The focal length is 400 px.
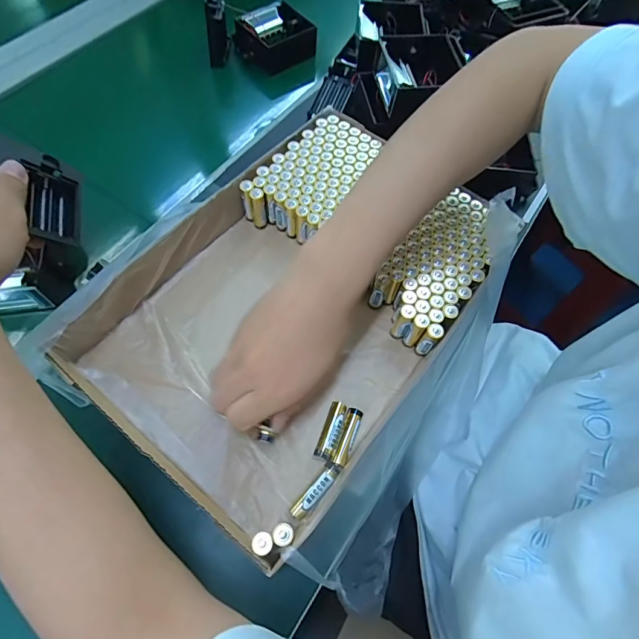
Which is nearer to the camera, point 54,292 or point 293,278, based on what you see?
point 293,278

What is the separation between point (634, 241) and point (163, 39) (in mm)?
1099

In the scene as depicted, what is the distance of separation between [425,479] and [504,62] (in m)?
0.380

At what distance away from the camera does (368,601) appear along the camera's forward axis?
331mm

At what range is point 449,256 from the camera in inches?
14.89

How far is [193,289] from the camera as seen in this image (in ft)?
1.297

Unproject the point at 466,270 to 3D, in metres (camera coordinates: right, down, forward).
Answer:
(0.136, -0.046, 0.372)

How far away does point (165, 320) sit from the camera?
1.257 ft

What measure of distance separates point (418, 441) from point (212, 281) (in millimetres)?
269

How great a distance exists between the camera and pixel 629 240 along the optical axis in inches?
10.81

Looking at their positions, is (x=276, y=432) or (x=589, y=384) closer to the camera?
(x=589, y=384)

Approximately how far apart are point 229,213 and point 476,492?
1.196 ft

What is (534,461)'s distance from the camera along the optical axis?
315 mm

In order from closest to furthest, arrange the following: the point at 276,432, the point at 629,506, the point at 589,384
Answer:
1. the point at 629,506
2. the point at 589,384
3. the point at 276,432

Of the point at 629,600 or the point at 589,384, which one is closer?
the point at 629,600

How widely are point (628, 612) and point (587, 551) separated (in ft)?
0.110

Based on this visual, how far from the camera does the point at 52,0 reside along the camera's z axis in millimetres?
1314

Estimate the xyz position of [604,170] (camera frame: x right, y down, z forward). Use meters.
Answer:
(0.190, -0.100, 0.269)

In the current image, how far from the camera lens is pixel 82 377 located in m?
0.357

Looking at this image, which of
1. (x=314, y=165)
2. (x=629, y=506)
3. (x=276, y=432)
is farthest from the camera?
(x=314, y=165)

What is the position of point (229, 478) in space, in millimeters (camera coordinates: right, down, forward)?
(-73, 128, 325)

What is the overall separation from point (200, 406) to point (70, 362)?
0.123m

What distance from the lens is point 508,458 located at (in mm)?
343
